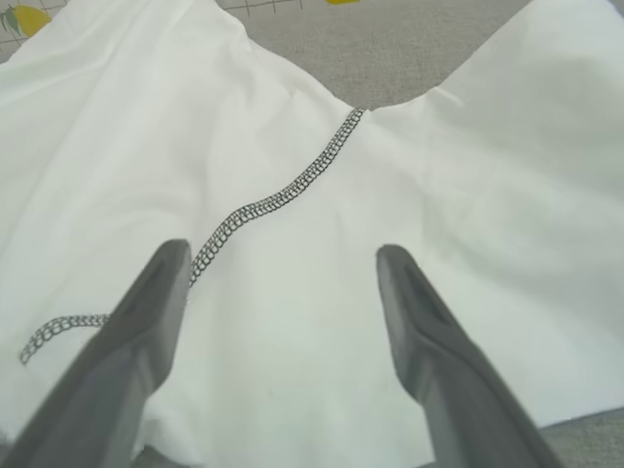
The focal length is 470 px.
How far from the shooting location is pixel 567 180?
0.165 m

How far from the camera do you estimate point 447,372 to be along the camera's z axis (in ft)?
0.258

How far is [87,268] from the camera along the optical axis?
0.180m

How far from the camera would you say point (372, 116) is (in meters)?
0.218

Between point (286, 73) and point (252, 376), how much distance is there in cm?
16.5

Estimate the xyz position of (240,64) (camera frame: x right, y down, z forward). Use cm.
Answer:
(-4.0, -9.5, 25.9)

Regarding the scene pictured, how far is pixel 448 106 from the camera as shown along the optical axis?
0.652 ft

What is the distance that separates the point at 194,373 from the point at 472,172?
12.4 centimetres

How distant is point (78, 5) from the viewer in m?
0.331

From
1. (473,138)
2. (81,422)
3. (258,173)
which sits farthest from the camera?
(258,173)

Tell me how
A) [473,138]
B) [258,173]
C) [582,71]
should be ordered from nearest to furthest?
[582,71] < [473,138] < [258,173]

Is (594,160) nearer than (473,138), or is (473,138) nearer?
(594,160)

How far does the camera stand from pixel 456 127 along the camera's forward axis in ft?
0.644

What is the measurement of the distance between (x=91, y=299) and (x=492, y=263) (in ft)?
0.470

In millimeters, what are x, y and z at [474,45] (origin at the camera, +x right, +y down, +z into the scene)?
(94, -108, 275)

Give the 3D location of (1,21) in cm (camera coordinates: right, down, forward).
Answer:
(-60.5, -41.6, 84.2)

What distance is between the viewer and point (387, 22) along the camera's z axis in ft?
1.023

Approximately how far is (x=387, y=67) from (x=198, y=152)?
119 millimetres

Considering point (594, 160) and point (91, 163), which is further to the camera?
point (91, 163)

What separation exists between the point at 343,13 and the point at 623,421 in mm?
291

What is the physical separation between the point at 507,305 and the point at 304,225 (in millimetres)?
76

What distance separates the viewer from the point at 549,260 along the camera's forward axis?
0.538 ft

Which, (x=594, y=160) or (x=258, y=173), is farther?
(x=258, y=173)
